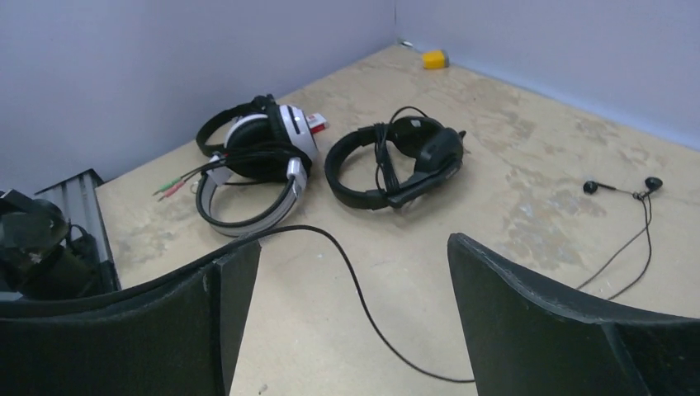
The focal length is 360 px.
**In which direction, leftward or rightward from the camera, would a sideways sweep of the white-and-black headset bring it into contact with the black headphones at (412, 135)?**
Rightward.

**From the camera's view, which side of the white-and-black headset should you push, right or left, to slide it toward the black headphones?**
Left.

